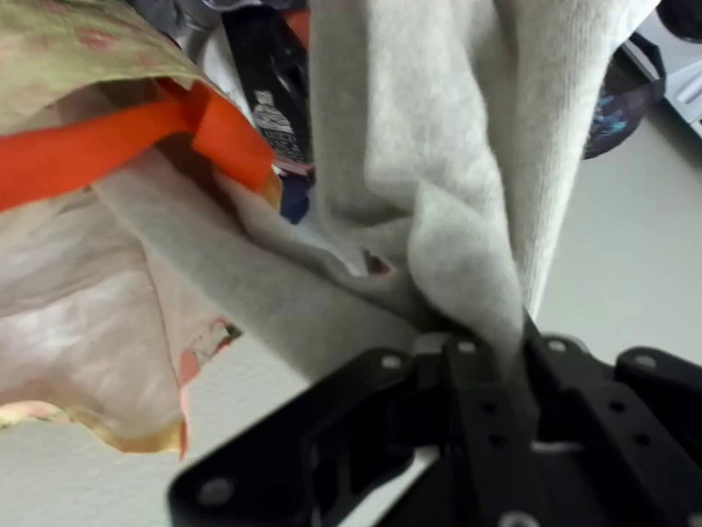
Question: How far is pixel [462, 102] from where the picture was taken? (Unit: inches) Tell me briefly.
Answer: 6.2 inches from the camera.

Question: How far apart are the grey cloth located at [435, 132] and pixel [469, 387] in real space, point to point? (Unit: inches) Tell me briefly.
Answer: Around 3.3 inches, point to point.

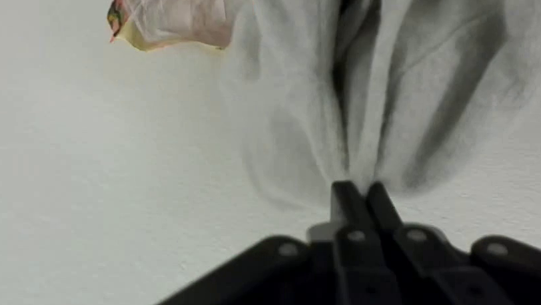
Question: How far is pixel [462, 209] from where the picture was taken? (Unit: inches) Tell me briefly.
Answer: 22.3 inches from the camera.

Question: How far apart are pixel [164, 190] and pixel [200, 165] in real space, point to point? (Unit: inches) Tell me briefly.
Answer: Around 2.0 inches, point to point.

